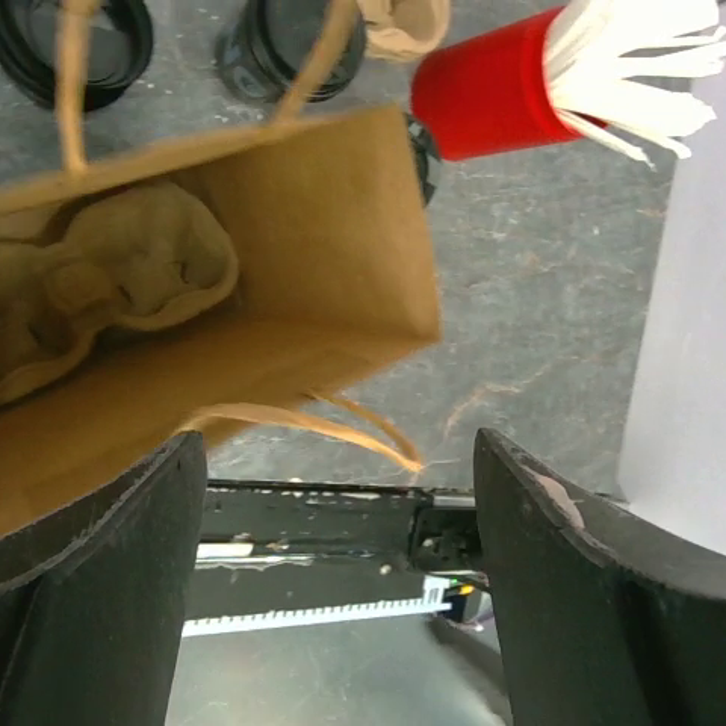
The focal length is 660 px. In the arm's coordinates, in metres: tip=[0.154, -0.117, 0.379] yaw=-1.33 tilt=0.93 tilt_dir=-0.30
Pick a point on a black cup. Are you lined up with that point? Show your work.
Black cup: pixel (266, 41)
Where the gripper would land if lowered vertically: (44, 340)
Gap right in the image ≈ 0.129 m
Gap up in the image ≈ 0.192 m
Image right, in the arm's axes = (cos(yaw), sin(yaw)) = (cos(-1.33), sin(-1.33)) = (0.238, -0.971)
Image up, in the arm's axes = (-sin(yaw), cos(yaw)) = (0.971, 0.238)
Move = gap right × image right + gap up × image up = 0.129 × (0.238, -0.971) + 0.192 × (0.971, 0.238) = (0.217, -0.080) m
Goal = tip + move = (0.154, -0.117) + (0.217, -0.080) = (0.371, -0.197) m
Length of the move = √(0.217² + (-0.080)²) = 0.231 m
Lined up (within 0.02 m)? 0.231 ≥ 0.02, so no
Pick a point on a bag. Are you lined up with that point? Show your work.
Bag: pixel (285, 325)
Where the gripper would land if lowered vertically: (44, 340)
Gap right in the image ≈ 0.134 m
Gap up in the image ≈ 0.008 m
Image right, in the arm's axes = (cos(yaw), sin(yaw)) = (cos(-1.33), sin(-1.33)) = (0.238, -0.971)
Image up, in the arm's axes = (-sin(yaw), cos(yaw)) = (0.971, 0.238)
Move = gap right × image right + gap up × image up = 0.134 × (0.238, -0.971) + 0.008 × (0.971, 0.238) = (0.040, -0.128) m
Goal = tip + move = (0.154, -0.117) + (0.040, -0.128) = (0.194, -0.245) m
Length of the move = √(0.040² + (-0.128)²) = 0.134 m
Lined up (within 0.02 m)? 0.134 ≥ 0.02, so no
